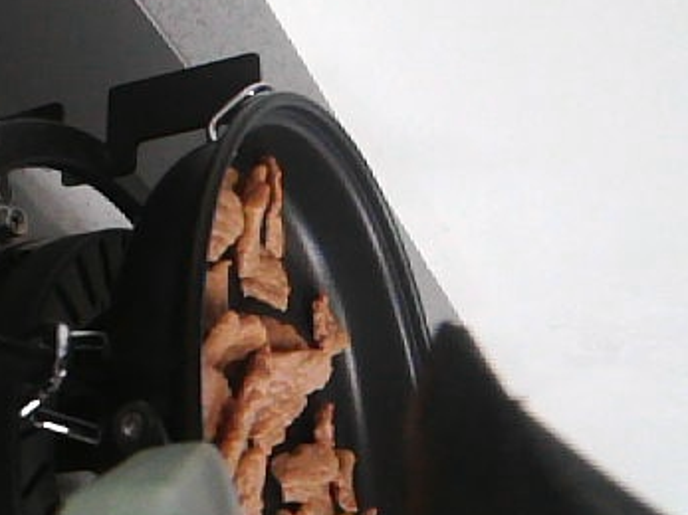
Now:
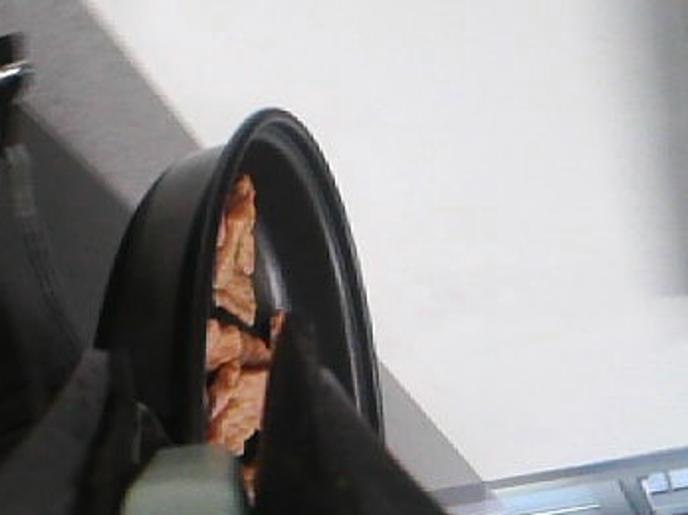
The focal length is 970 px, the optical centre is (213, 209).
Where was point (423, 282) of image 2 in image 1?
[574, 329]
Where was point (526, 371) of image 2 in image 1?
[668, 432]
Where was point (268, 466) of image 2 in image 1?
on the gripper
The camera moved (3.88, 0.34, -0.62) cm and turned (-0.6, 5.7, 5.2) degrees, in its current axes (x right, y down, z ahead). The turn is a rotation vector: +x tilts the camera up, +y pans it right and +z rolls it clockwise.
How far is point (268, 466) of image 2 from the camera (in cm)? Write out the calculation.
Match in image 1: it moves with the camera, so can't triangulate
Estimated depth ≈ 10.9 cm
